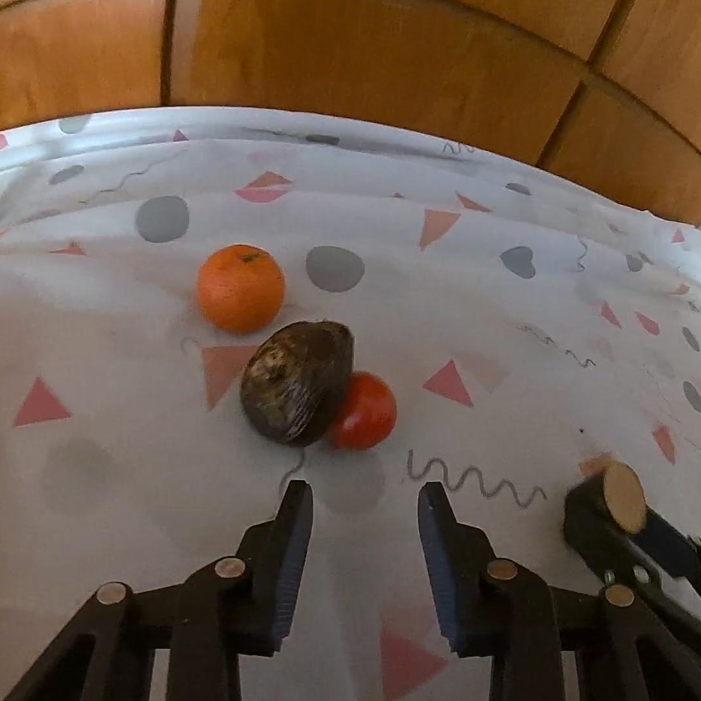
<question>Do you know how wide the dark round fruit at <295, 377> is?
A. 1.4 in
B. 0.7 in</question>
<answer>A. 1.4 in</answer>
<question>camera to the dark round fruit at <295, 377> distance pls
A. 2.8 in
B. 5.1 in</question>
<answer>B. 5.1 in</answer>
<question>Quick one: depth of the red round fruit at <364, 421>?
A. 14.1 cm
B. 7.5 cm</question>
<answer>A. 14.1 cm</answer>
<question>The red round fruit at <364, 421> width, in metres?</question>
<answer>0.021 m</answer>
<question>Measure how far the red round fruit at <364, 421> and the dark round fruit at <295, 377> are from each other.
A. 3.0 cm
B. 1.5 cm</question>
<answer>A. 3.0 cm</answer>
